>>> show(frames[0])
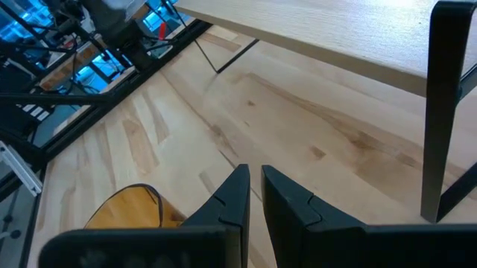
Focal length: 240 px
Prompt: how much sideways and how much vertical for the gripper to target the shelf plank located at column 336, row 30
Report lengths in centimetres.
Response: right by 4.9 cm; up by 6.3 cm

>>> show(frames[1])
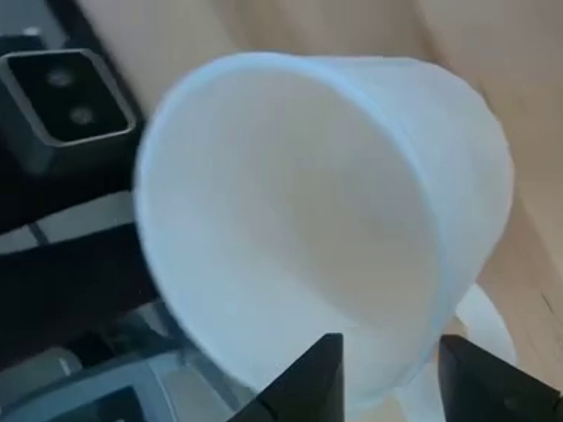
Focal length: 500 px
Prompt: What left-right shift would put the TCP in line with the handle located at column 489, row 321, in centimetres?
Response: right by 3.9 cm

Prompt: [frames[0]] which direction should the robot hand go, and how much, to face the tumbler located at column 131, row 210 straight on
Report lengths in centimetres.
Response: left by 10.2 cm; down by 7.9 cm

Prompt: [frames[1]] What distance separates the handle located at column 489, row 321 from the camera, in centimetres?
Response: 18.3 cm

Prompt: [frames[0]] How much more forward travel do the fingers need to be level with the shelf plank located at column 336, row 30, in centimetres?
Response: 6.3 cm

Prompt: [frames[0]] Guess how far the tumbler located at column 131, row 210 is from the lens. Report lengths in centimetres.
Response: 20.7 cm

